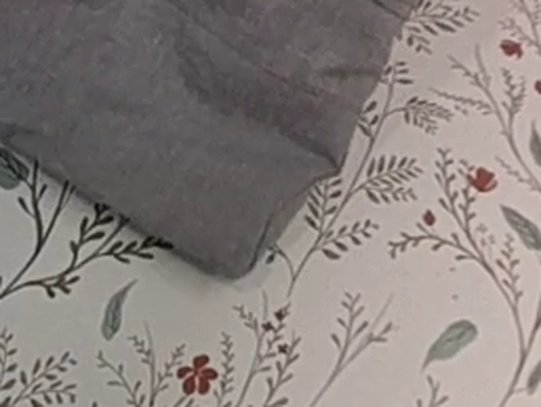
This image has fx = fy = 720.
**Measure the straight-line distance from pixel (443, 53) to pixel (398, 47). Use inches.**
0.8

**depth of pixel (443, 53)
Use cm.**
33.0

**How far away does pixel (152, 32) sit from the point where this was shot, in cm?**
25.5

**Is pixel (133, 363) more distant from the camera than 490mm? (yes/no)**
no

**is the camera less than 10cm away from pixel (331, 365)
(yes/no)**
no

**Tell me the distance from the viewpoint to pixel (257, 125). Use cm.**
25.3

